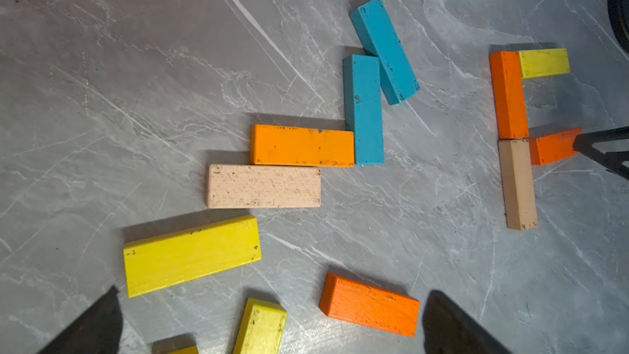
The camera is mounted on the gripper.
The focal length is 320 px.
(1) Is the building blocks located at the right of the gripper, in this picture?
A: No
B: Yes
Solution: B
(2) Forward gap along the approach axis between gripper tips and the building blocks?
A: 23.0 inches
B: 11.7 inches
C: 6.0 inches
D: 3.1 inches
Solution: C
